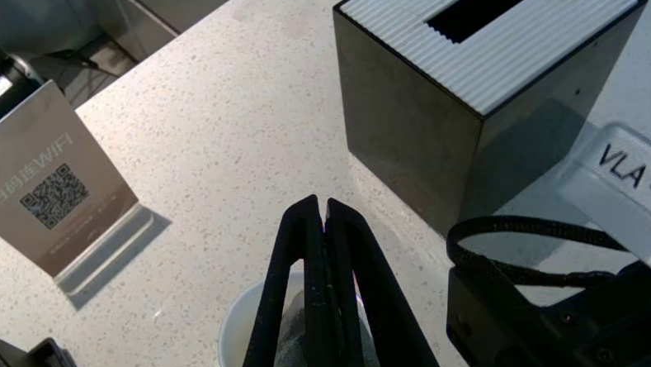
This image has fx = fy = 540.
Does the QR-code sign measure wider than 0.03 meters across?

yes

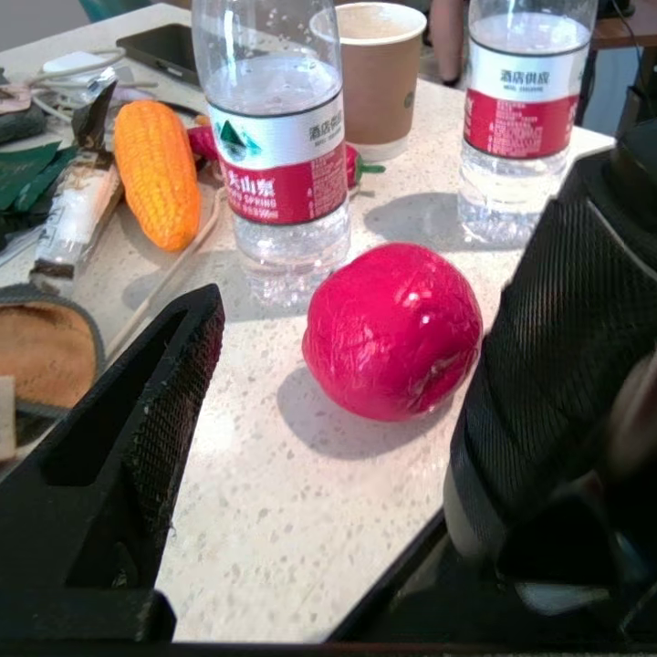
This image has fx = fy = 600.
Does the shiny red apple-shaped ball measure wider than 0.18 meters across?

no

